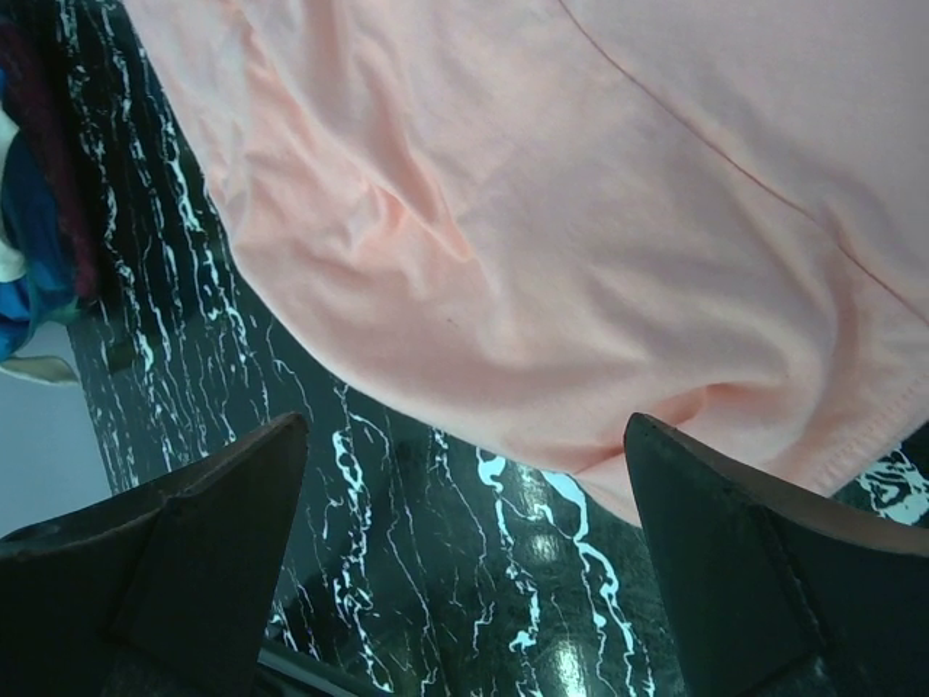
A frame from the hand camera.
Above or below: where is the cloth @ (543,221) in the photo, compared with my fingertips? above
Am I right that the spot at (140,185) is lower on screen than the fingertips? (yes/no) no
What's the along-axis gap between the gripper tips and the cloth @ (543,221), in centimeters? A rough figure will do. ~11 cm
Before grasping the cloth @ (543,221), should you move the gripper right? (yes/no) yes
